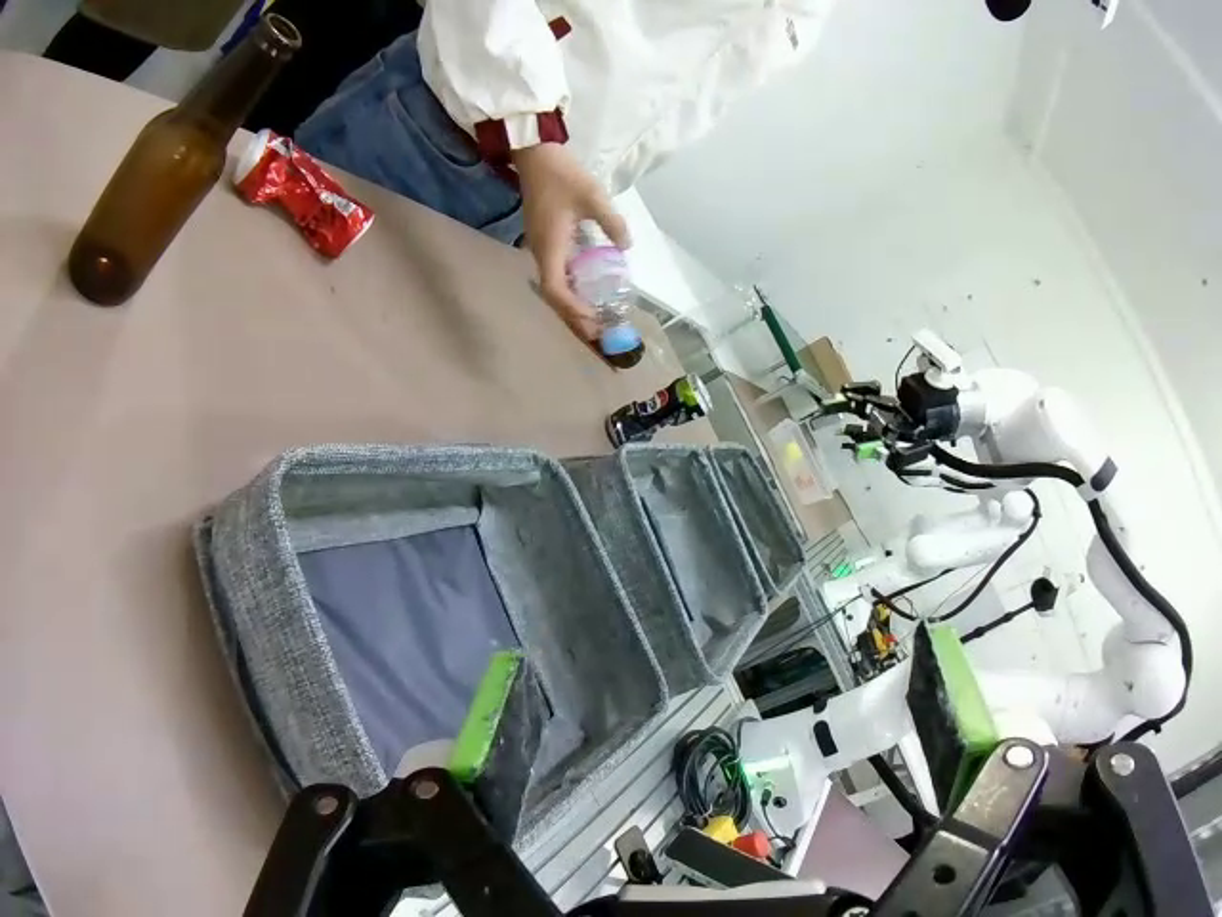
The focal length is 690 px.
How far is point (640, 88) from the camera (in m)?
0.740
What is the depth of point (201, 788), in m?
0.263
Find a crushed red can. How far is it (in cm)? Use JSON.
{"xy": [277, 172], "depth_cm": 46.6}
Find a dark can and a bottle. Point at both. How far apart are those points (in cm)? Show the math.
Dark can: at (680, 402), depth ≈ 84.2 cm
Bottle: at (172, 167), depth ≈ 27.3 cm
Gap across the image ≈ 31.1 cm
Depth gap = 84.2 - 27.3 = 56.9 cm
Straight-line distance = √(gap across the image² + depth gap²) = √(31.1² + 56.9²) = 64.8 cm
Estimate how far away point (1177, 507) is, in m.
2.572
